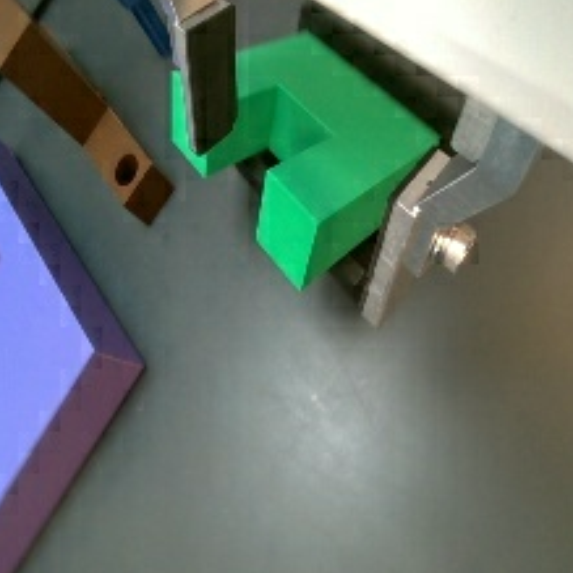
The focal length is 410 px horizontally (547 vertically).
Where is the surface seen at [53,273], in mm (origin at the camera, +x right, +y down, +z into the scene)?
(-151, -6, 255)

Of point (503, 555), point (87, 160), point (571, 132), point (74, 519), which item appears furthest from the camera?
point (87, 160)

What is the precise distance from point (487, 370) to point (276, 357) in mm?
117

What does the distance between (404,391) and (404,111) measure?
11.6 centimetres

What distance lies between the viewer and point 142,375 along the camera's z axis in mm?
278

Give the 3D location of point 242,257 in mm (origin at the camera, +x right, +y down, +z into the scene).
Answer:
(-30, -14, 275)

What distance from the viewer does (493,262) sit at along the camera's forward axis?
0.757ft

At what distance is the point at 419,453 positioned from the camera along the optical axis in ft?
0.727

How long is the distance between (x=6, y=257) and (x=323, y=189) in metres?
0.224

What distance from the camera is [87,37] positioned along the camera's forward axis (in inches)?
14.42

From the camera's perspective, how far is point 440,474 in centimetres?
21.7

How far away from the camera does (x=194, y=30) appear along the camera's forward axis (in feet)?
0.468

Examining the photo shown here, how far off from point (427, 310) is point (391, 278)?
0.124 m

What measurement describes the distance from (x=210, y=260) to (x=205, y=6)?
0.494ft

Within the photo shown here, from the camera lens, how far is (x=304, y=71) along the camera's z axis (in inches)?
9.05

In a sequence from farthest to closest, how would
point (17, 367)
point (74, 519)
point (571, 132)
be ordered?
1. point (74, 519)
2. point (17, 367)
3. point (571, 132)

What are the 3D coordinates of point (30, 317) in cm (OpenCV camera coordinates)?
(-16.2, 1.5, 24.8)

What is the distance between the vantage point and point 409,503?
218mm

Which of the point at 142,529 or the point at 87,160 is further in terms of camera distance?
the point at 87,160

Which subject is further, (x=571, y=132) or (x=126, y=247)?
(x=126, y=247)

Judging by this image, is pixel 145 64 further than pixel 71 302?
Yes

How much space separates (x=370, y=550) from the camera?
218 mm

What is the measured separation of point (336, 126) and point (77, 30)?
30.5cm
